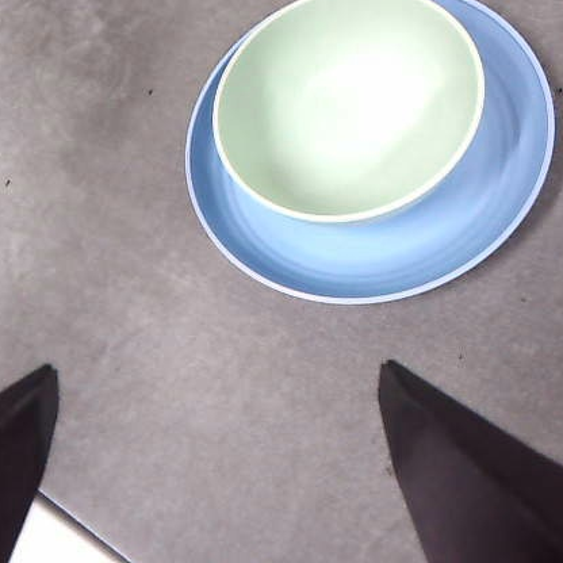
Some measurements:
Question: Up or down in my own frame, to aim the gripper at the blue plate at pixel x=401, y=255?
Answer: down

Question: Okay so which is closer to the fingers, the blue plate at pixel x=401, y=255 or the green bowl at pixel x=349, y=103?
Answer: the blue plate

